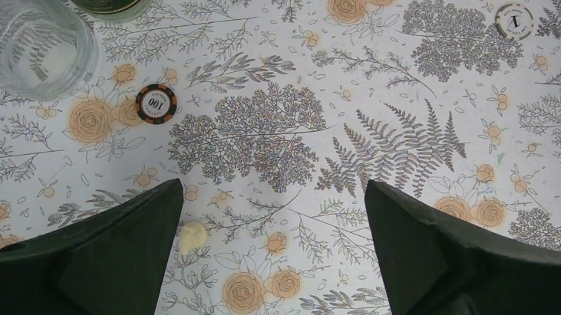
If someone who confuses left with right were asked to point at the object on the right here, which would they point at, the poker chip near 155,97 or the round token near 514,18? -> the poker chip
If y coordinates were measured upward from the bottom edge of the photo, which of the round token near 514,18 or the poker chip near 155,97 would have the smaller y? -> the poker chip
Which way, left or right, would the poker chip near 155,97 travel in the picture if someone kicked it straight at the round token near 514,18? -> right
